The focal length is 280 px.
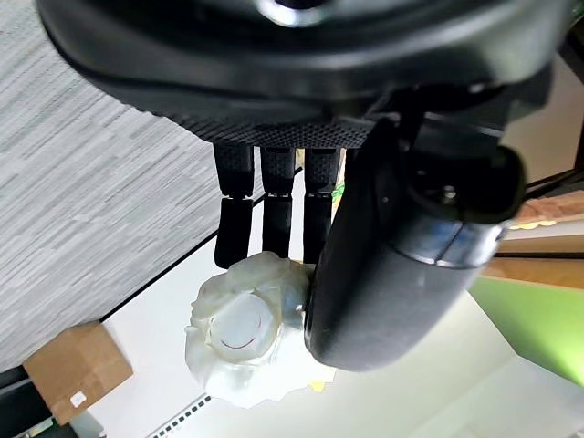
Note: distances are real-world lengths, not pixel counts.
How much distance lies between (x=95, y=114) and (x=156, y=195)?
651 millimetres

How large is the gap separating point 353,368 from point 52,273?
6.628 ft

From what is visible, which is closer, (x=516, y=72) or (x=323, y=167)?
(x=516, y=72)

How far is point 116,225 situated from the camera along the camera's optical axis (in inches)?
60.32

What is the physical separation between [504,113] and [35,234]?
1.653 m

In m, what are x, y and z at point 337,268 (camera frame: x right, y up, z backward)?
(0.008, -0.009, -0.067)

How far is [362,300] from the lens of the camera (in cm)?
6.2

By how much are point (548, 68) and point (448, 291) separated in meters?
0.045

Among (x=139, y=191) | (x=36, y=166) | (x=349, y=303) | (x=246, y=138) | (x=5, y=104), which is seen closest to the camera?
(x=349, y=303)

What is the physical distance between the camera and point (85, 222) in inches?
52.84

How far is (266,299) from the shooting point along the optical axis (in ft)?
0.325

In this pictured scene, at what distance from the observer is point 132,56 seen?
43 mm

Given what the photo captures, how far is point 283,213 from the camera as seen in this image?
0.161 metres

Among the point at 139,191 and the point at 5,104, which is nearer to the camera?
the point at 5,104

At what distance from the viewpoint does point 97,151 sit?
105.3 centimetres

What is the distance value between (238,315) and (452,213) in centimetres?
8.0

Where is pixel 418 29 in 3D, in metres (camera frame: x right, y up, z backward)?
(0.015, 0.027, -0.038)

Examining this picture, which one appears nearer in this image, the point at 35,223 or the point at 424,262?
the point at 424,262

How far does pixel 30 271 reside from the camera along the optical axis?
1380 millimetres

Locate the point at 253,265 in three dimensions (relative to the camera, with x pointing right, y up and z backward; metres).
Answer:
(-0.021, -0.014, -0.111)

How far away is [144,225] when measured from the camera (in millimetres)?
1731

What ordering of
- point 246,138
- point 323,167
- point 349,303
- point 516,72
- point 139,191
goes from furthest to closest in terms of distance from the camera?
point 139,191 > point 323,167 > point 246,138 > point 349,303 > point 516,72

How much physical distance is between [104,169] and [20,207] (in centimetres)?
31.3
